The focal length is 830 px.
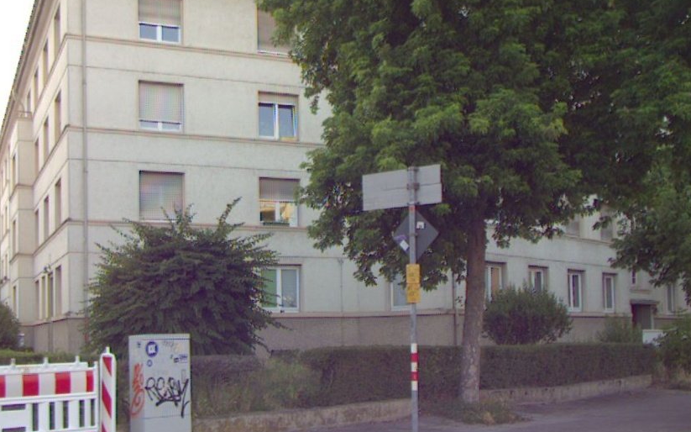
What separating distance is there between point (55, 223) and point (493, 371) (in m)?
17.3

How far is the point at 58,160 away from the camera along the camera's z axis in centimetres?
2800

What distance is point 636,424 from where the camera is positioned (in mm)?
13501

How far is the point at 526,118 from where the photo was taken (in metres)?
11.7

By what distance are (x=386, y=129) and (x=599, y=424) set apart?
18.9 ft

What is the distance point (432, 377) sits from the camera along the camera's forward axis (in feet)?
50.8

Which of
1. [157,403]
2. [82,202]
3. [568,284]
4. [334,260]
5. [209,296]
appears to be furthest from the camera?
[568,284]

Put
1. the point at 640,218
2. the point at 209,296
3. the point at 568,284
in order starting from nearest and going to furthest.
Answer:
the point at 209,296 < the point at 640,218 < the point at 568,284

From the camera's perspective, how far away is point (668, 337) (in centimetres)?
2316

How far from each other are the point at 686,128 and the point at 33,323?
29.7m

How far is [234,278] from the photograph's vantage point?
646 inches

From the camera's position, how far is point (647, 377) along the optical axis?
2250cm

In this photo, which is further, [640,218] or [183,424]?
[640,218]

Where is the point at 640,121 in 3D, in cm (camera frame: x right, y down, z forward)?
(400, -122, 1231)

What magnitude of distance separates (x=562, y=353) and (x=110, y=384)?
12478 mm

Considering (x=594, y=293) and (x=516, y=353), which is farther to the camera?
(x=594, y=293)

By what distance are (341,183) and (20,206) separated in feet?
84.6

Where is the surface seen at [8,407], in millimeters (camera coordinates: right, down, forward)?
(-4838, 2622, 11200)

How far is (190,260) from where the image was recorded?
1593 centimetres

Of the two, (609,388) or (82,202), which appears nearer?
(609,388)

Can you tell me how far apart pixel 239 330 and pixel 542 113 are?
27.1 ft

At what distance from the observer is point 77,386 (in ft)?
31.5

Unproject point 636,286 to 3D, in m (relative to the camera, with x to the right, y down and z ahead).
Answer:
(13.47, 3.29, 41.03)
